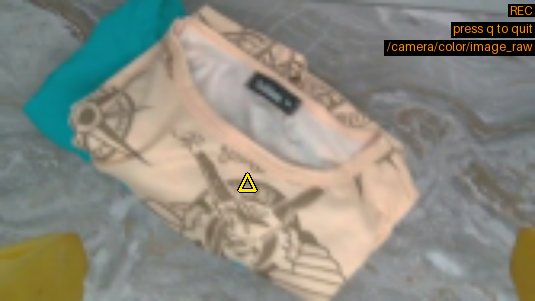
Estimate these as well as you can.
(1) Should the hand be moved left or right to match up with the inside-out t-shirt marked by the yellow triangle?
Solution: Confirmed: left.
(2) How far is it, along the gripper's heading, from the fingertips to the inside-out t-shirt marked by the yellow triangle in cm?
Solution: The inside-out t-shirt marked by the yellow triangle: 17.2 cm.
